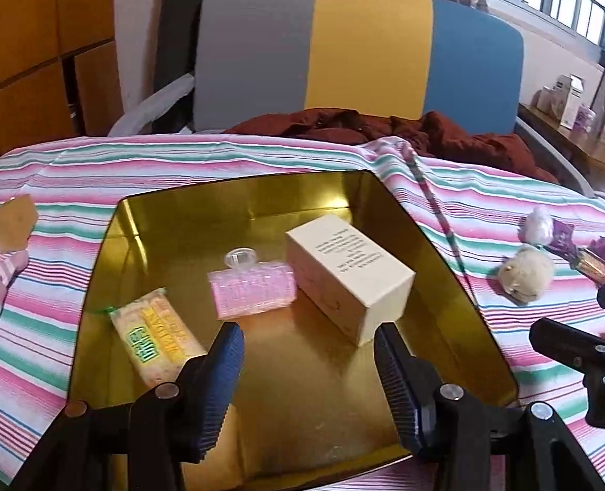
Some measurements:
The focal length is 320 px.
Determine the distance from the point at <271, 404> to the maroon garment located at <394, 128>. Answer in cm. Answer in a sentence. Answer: That's roughly 85.8 centimeters.
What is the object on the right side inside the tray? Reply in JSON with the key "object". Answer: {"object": "white cardboard box with printed text"}
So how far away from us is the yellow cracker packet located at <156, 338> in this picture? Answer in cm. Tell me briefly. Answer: Around 20.6 centimeters.
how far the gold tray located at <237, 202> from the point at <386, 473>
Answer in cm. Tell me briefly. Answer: About 28.4 centimeters, straight-line.
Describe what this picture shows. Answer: Black gripper fingers reach over a shiny gold tray holding a packet, a pink item and a white box, on a striped tablecloth with a chair behind it.
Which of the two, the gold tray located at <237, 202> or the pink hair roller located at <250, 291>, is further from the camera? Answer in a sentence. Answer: The farther one is the gold tray.
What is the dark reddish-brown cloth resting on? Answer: The chair
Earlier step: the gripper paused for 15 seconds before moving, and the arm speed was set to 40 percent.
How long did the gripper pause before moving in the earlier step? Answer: The gripper paused for 15 seconds.
